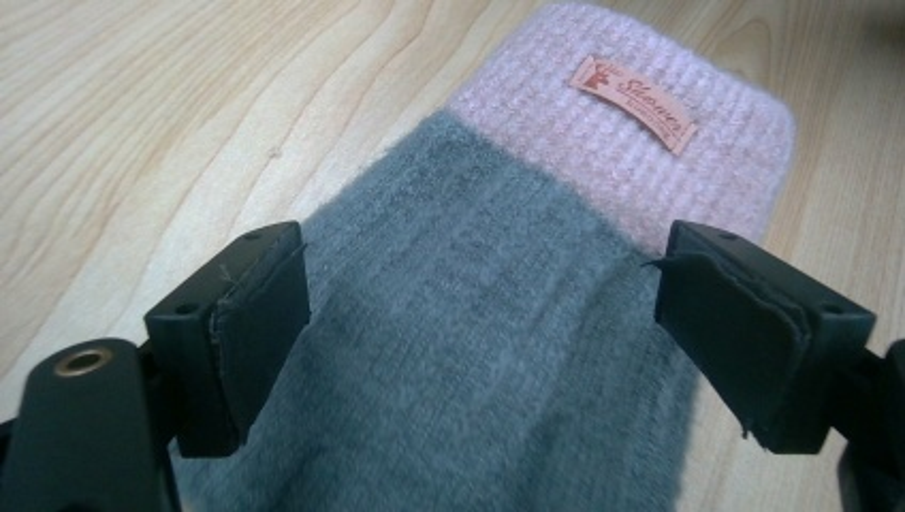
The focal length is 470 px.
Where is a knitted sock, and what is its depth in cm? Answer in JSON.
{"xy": [481, 391], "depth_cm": 11.1}
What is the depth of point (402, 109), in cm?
15.4
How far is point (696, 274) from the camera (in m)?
0.087
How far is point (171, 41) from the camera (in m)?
0.158
